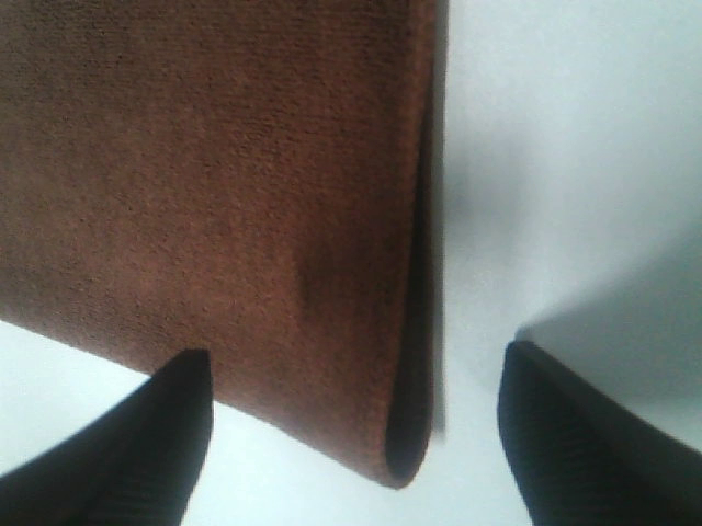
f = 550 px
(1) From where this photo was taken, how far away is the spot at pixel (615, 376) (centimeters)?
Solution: About 12.1 centimeters
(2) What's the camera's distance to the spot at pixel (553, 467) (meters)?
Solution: About 0.095 meters
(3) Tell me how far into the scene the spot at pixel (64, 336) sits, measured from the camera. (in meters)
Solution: About 0.214 meters
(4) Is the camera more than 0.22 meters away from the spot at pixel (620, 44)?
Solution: No
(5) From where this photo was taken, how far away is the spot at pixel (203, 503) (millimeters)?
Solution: About 227 millimeters
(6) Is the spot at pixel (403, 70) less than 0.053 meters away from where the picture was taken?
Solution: No
